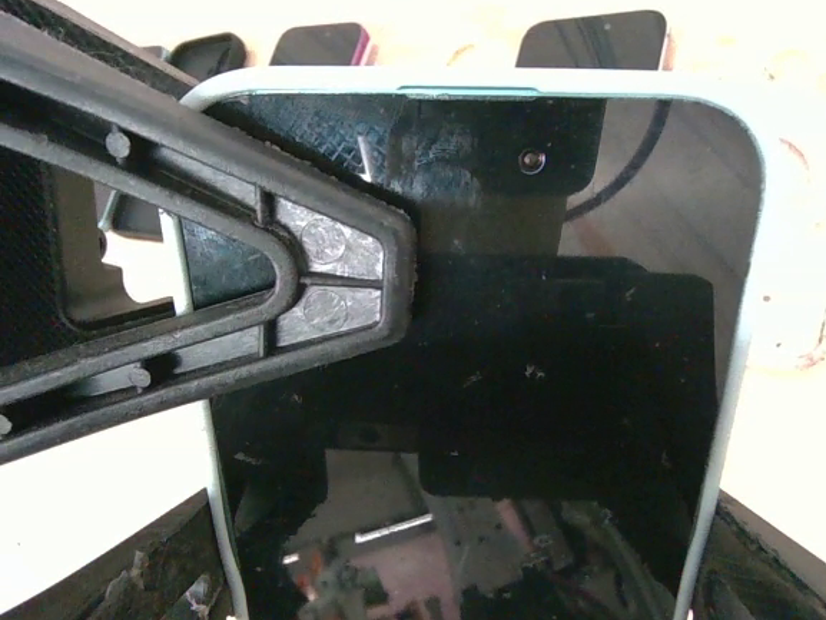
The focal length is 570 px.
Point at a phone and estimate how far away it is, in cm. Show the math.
Position in the image: (622, 39)
Edges: (523, 40), (666, 40)
Size in pixels = 666 - 523 = 143 px
Actual size ≈ 7.0 cm
Depth = focal length · actual size / size in pixels = 570 · 7.0 / 143 = 27.9 cm
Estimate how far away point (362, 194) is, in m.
0.07
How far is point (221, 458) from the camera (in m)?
0.09
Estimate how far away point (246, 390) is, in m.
0.08
